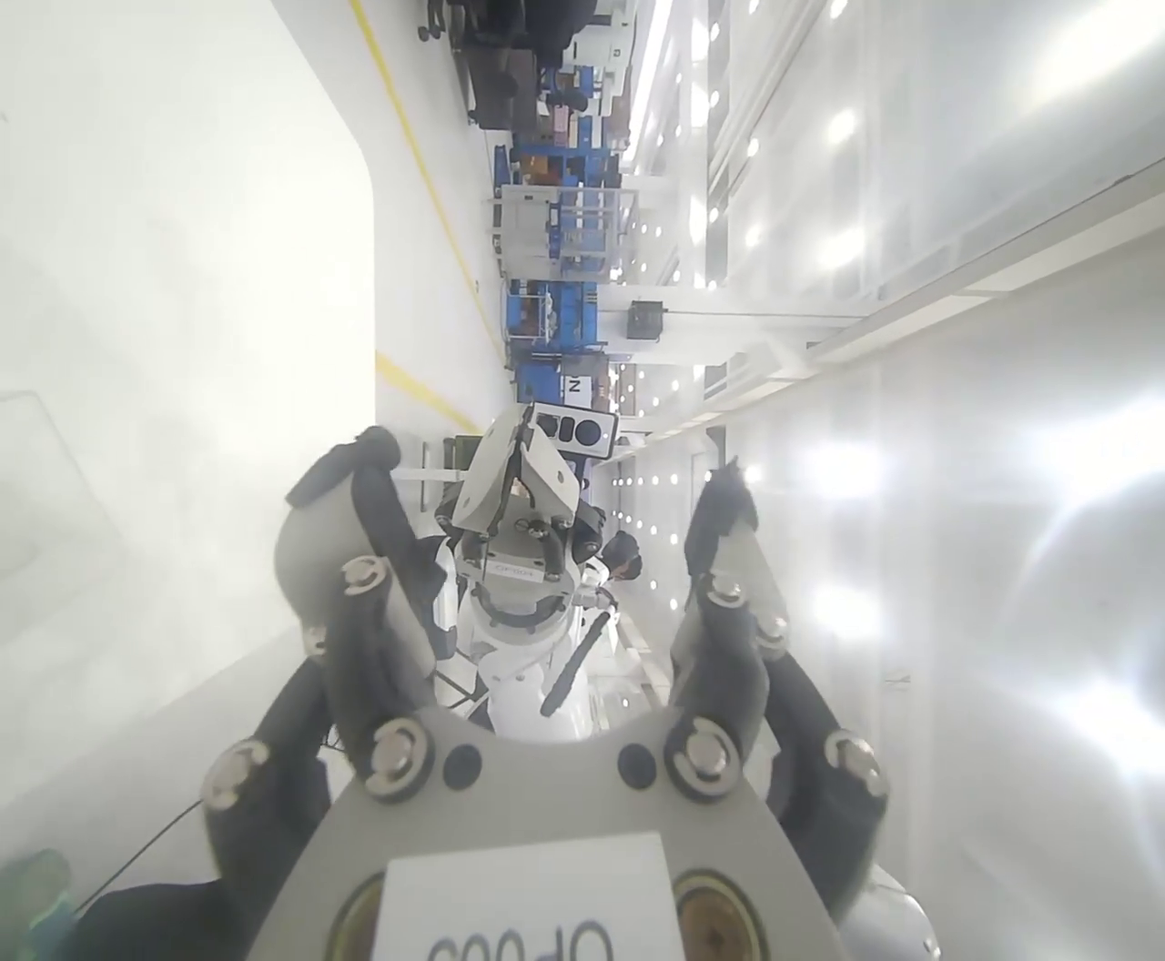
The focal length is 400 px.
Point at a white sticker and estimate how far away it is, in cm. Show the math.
Location: (596, 899)
Endpoints: (382, 896), (673, 896)
Apparent size = 673 − 382 = 291 px
Real size ≈ 3.4 cm
Depth = focal length × real size ÷ apparent size = 400 × 3.4 ÷ 291 = 4.7 cm
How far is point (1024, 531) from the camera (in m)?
3.381
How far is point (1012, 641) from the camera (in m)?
3.366
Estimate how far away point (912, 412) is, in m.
4.288
